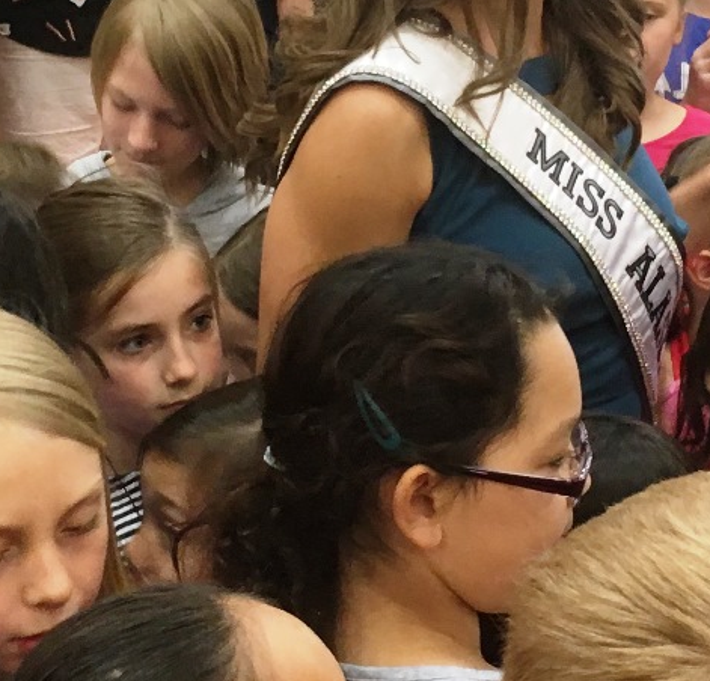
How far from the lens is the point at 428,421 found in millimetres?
1369

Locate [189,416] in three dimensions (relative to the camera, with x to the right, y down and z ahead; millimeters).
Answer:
(-171, 78, 1858)

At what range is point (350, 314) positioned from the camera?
1.40 m

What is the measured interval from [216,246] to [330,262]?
3.13ft

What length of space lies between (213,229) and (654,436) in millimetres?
997

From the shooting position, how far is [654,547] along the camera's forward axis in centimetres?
109

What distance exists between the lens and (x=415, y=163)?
5.35 ft

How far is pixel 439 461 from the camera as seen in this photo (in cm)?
137

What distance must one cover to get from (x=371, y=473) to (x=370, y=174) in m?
0.33

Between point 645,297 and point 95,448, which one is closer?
point 95,448

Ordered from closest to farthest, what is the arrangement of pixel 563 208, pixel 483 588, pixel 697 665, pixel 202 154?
pixel 697 665 < pixel 483 588 < pixel 563 208 < pixel 202 154

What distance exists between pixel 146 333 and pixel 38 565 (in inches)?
27.2

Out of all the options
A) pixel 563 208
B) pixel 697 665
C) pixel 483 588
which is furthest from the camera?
pixel 563 208

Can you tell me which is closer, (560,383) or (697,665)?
(697,665)

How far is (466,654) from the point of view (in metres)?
1.39

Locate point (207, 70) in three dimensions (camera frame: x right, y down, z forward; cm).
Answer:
(-20, -37, 242)

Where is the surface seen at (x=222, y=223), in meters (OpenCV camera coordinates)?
(-0.18, -0.16, 2.49)

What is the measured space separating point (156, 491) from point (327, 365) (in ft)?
1.70

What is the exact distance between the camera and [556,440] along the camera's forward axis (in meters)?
1.41

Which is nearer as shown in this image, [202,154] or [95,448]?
[95,448]

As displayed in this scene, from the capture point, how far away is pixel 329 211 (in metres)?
1.60

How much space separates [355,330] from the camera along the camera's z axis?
54.8 inches

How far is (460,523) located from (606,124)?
61 centimetres
